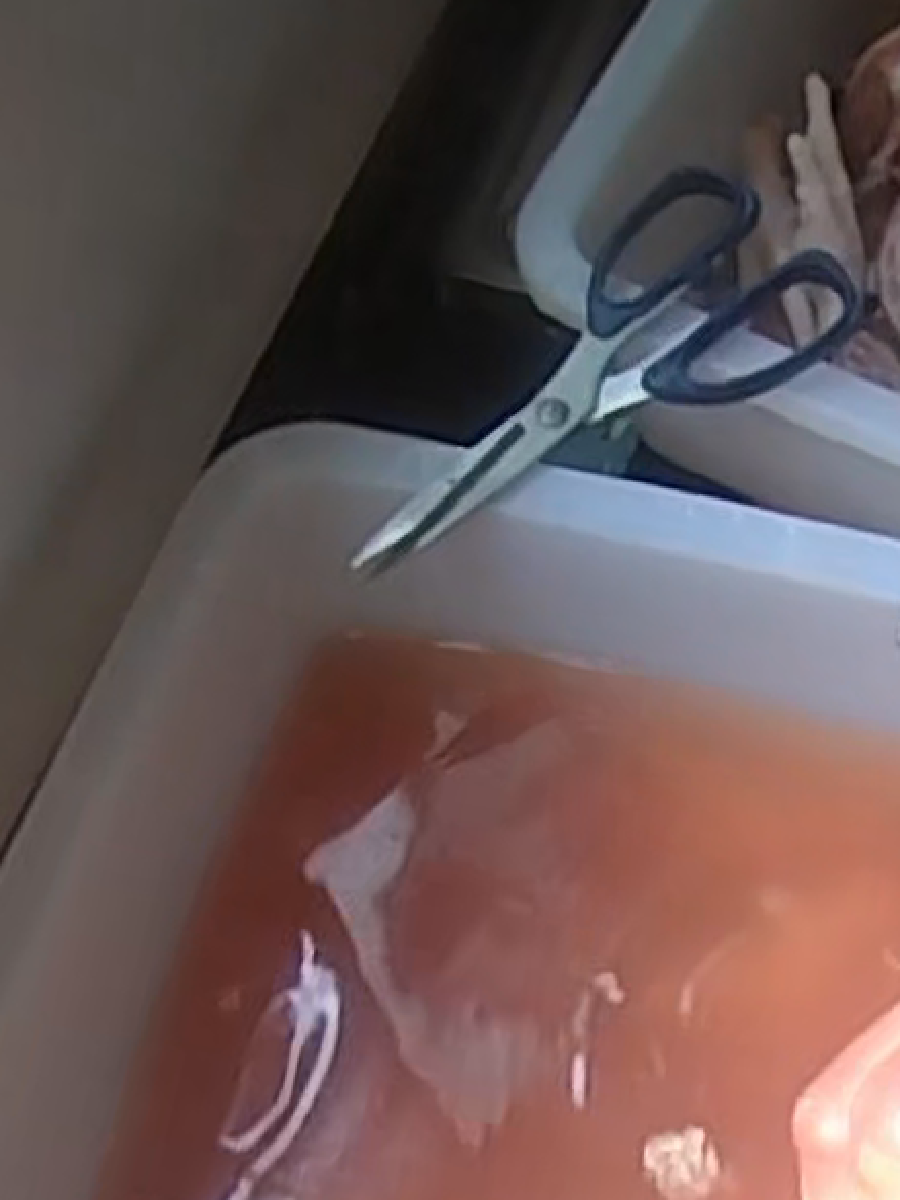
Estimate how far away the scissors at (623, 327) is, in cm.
53.7
